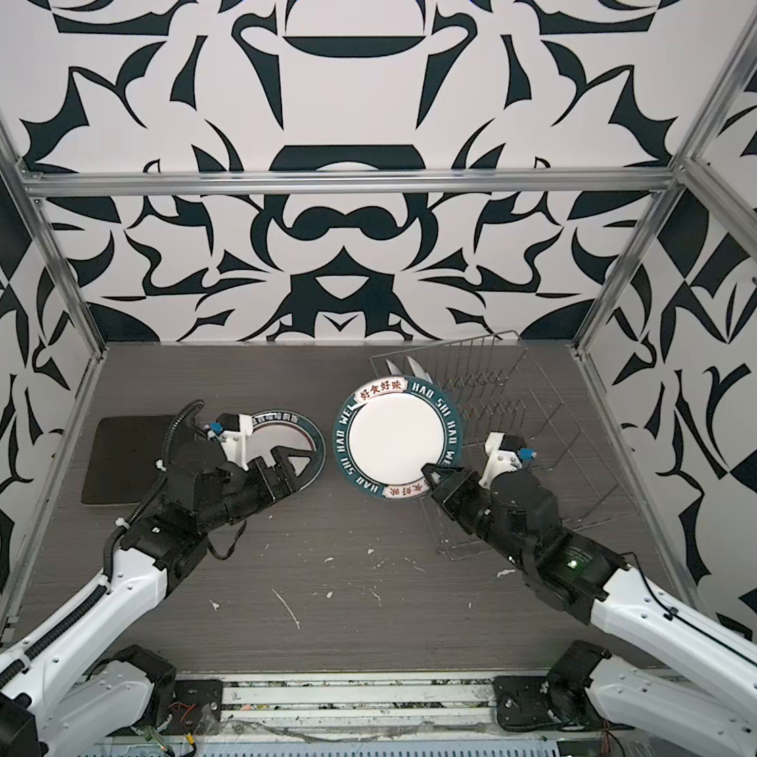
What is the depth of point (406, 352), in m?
1.087
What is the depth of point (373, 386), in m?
0.835
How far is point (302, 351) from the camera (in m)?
1.277
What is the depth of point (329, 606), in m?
0.856
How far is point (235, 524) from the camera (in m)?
0.690
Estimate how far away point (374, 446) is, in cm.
80.1
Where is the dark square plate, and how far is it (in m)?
(109, 436), 1.049 m
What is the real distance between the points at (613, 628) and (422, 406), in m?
0.389
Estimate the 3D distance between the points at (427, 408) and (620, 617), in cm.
38.0
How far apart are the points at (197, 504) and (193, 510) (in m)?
0.011
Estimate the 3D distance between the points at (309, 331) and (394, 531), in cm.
55.2
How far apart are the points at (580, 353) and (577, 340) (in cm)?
3.6
